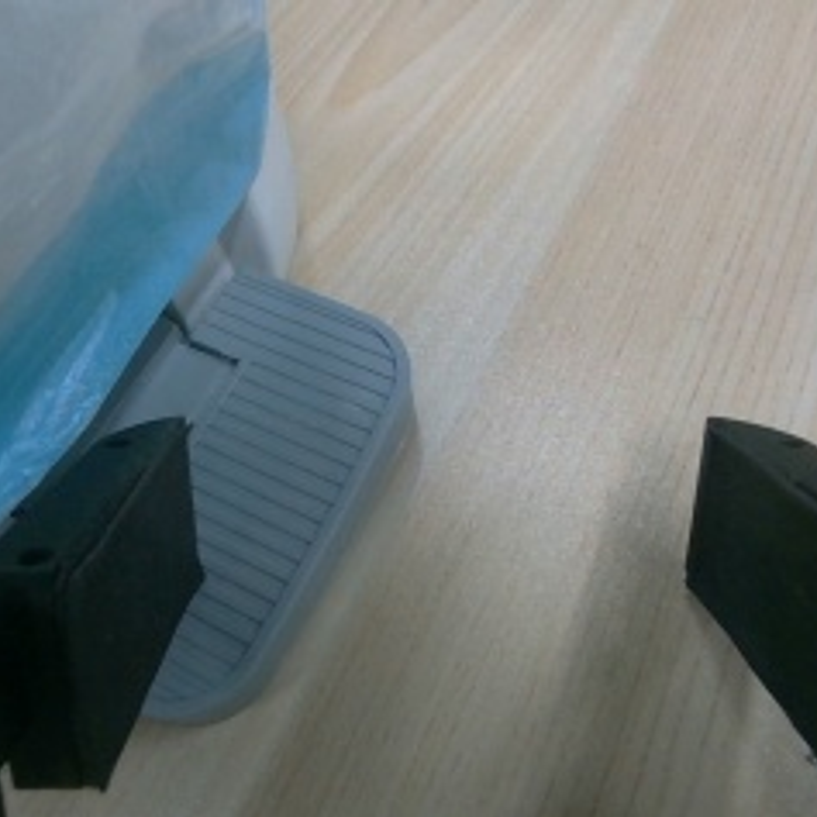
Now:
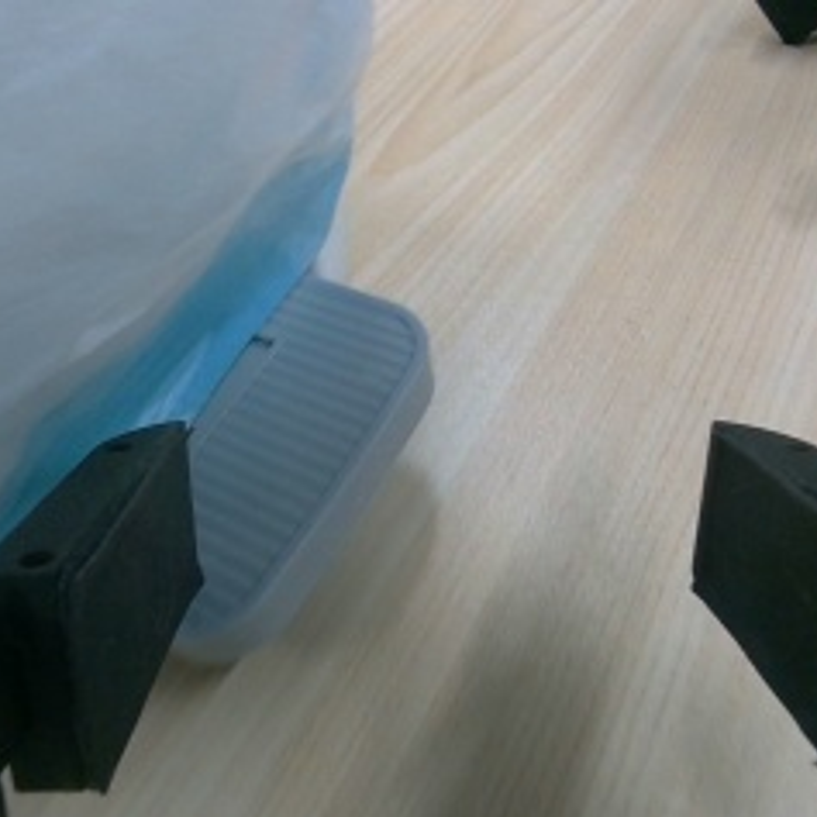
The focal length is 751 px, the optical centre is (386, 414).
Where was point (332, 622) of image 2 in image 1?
[302, 636]
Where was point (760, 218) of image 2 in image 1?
[789, 109]
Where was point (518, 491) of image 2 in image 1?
[518, 460]
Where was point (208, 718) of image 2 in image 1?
[159, 765]
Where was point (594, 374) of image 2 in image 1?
[601, 311]
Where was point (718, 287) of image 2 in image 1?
[745, 195]
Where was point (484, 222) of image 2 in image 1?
[462, 145]
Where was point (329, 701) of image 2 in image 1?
[301, 735]
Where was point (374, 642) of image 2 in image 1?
[352, 659]
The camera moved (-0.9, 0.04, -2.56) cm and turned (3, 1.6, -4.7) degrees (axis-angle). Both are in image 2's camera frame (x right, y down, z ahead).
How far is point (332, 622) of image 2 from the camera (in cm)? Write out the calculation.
Match in image 1: (302, 636)
Lens distortion: small
Without the rotation = (302, 636) rotated by (-3, -1.6, 4.7) degrees = (259, 672)
Parallax in x = 259 - 332 = -73 px
Pixels from centre = 259 - 386 = -127 px
Depth = (focal length * move right - pixels from centre * move ahead) / parallax = (751 * (-0.9) - (-127) * (-2.56)) / (-73) = (-675.9 - 325.12) / (-73) = -1001.02 / (-73) = 13.7 cm
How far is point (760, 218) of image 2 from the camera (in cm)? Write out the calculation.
Match in image 1: (789, 109)
Lens distortion: small
Without the rotation = (789, 109) rotated by (-3, -1.6, 4.7) degrees = (777, 190)
Parallax in y = 190 - 218 = -28 px
Pixels from centre = 190 - 414 = -224 px
Depth = (focal length * move down - pixels from centre * move ahead) / parallax = (751 * 0.04 - (-224) * (-2.56)) / (-28) = (30.04 - 573.44) / (-28) = -543.4 / (-28) = 19.4 cm
